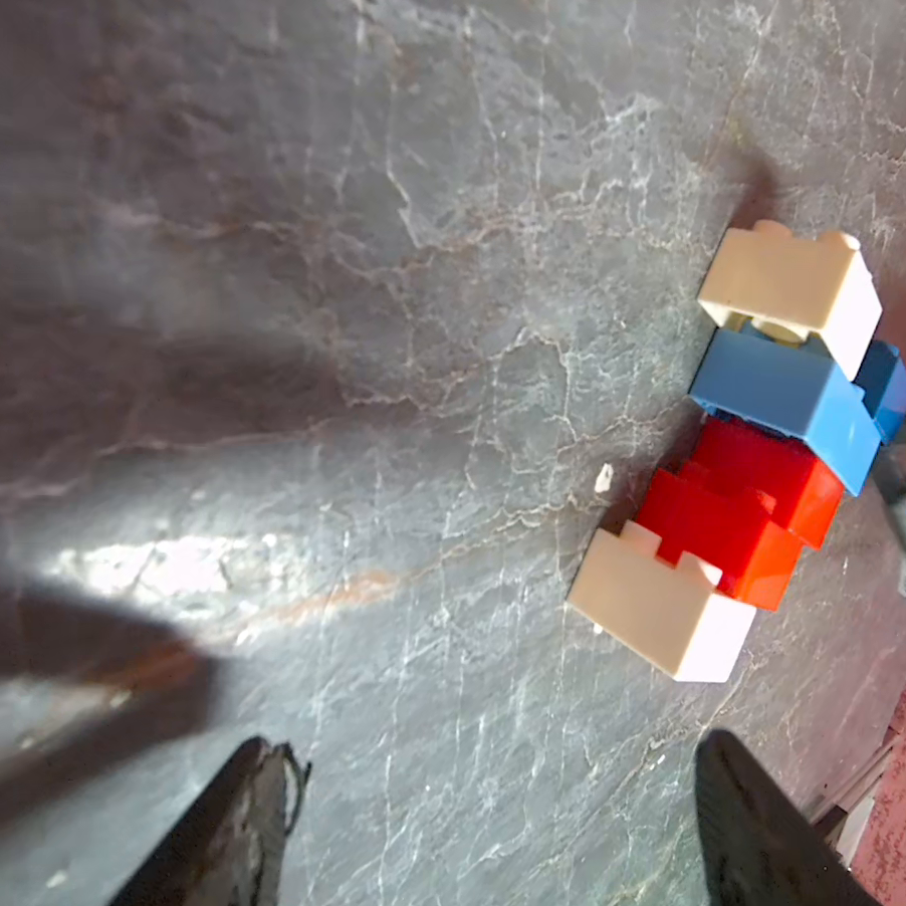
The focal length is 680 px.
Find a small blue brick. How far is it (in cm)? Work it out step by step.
Location: (772, 383)
Edge pixels: (776, 432), (825, 348)
Apparent span = sqrt((825 - 776)^2 + (432 - 348)^2) = 97 px
Real span ≈ 2.2 cm
Depth = focal length * real span / apparent span = 680 * 2.2 / 97 = 15.4 cm
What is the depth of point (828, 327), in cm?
15.2
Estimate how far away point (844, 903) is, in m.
0.07
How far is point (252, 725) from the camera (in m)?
0.11
